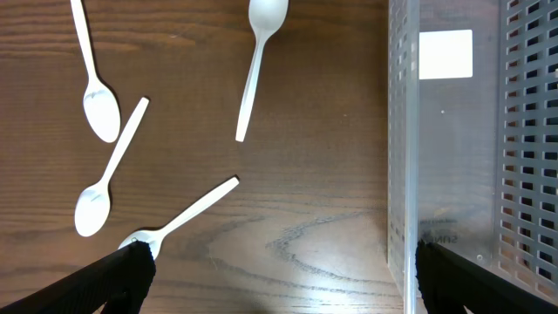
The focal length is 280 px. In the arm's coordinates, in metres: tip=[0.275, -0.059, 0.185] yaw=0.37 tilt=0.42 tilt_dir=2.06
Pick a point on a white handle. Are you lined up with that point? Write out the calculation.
White handle: pixel (131, 127)
Where the gripper would land: (290, 183)
Offset right in the picture ≈ -0.170 m
Offset up in the picture ≈ 0.056 m
Picture right, in the arm's axes = (cos(yaw), sin(yaw)) = (cos(0.37), sin(0.37)) = (0.932, 0.362)
Picture up, in the arm's axes = (-sin(yaw), cos(yaw)) = (-0.362, 0.932)
Move = offset right * picture right + offset up * picture up = -0.170 * (0.932, 0.362) + 0.056 * (-0.362, 0.932) = (-0.179, -0.009) m
Target = tip + move = (0.275, -0.059) + (-0.179, -0.009) = (0.096, -0.068) m
Length of the move = sqrt((-0.179)^2 + (-0.009)^2) = 0.179 m
Lined up (within 0.02 m)? 0.179 >= 0.02, so no
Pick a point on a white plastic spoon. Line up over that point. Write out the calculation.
White plastic spoon: pixel (223, 188)
Where the gripper would land: (290, 183)
Offset right in the picture ≈ -0.070 m
Offset up in the picture ≈ -0.007 m
Picture right, in the arm's axes = (cos(yaw), sin(yaw)) = (cos(0.37), sin(0.37)) = (0.932, 0.362)
Picture up, in the arm's axes = (-sin(yaw), cos(yaw)) = (-0.362, 0.932)
Move = offset right * picture right + offset up * picture up = -0.070 * (0.932, 0.362) + (-0.007) * (-0.362, 0.932) = (-0.063, -0.032) m
Target = tip + move = (0.275, -0.059) + (-0.063, -0.032) = (0.212, -0.091) m
Length of the move = sqrt((-0.063)^2 + (-0.032)^2) = 0.071 m
Lined up before the move (within 0.02 m)? 0.071 >= 0.02, so no
